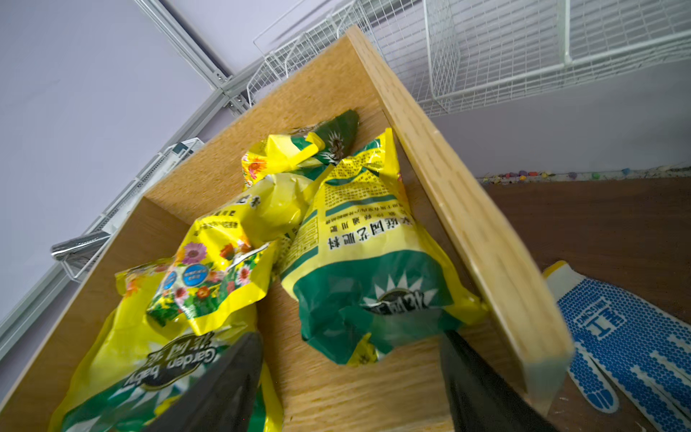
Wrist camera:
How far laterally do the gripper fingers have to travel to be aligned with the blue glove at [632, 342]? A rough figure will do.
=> right: 35 centimetres
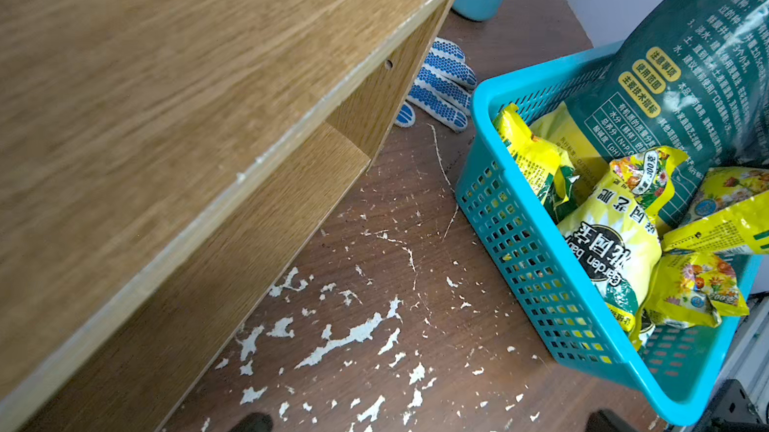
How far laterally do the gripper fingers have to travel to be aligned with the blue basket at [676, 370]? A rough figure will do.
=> right: 19 centimetres
